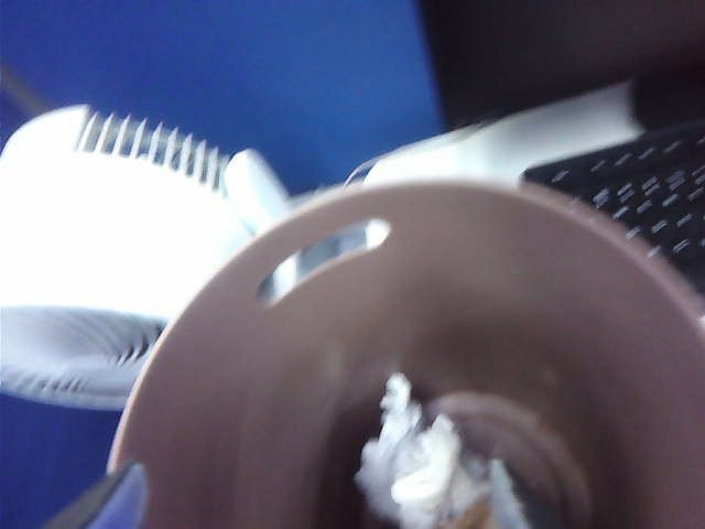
**Depth estimate for point (670, 106), please. Round it. Answer in a sentence.**
The depth is 45 cm.

**Depth estimate for the pink trash can near (463, 331), please. Round it. Answer in a sentence.**
The depth is 28 cm.

**Depth estimate for point (394, 30), please. Round it. Answer in a sentence.**
The depth is 45 cm.

